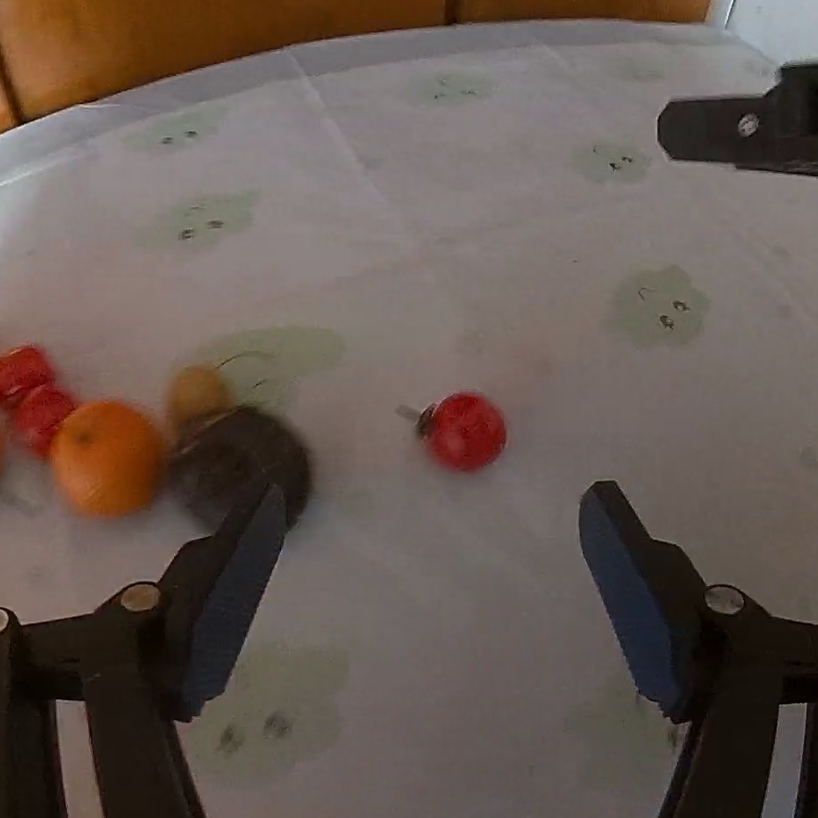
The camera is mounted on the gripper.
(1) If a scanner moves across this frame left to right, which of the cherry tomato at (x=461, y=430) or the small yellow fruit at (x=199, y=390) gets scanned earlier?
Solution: the small yellow fruit
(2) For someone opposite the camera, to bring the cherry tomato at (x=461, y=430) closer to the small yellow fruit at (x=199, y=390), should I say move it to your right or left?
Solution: right
